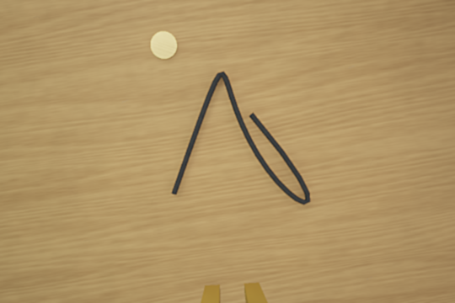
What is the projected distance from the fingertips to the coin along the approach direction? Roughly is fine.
11 cm

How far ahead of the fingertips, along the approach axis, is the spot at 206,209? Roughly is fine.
11 cm

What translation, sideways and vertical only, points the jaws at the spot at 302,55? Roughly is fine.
7 cm right, 14 cm up

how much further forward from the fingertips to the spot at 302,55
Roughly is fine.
11 cm

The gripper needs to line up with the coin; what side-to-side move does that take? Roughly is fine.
5 cm left

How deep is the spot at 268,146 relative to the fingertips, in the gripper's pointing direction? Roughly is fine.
11 cm

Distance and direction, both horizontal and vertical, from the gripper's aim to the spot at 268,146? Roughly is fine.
4 cm right, 5 cm up

